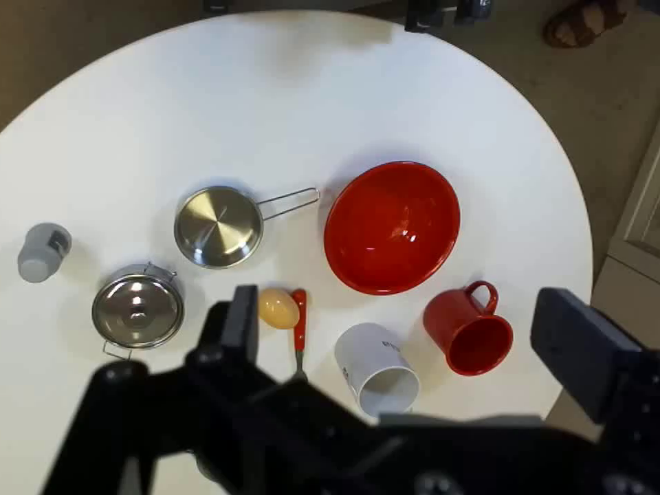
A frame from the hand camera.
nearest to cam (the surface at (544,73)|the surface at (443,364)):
the surface at (443,364)
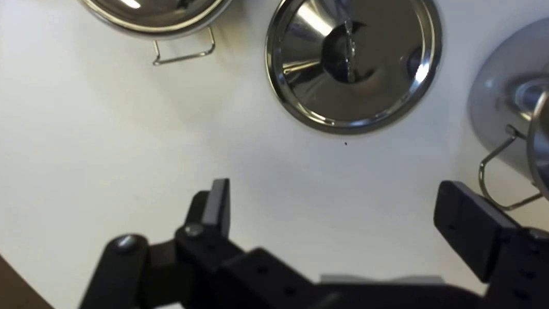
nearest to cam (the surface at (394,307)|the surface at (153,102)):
the surface at (394,307)
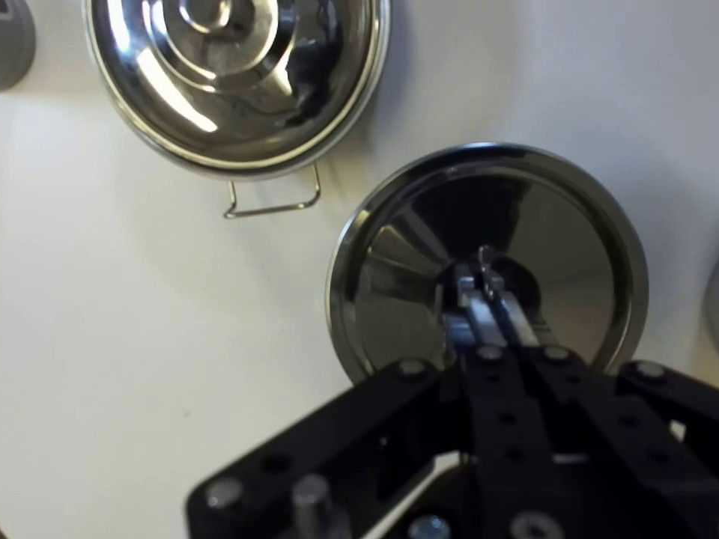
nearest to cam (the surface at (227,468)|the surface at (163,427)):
the surface at (227,468)
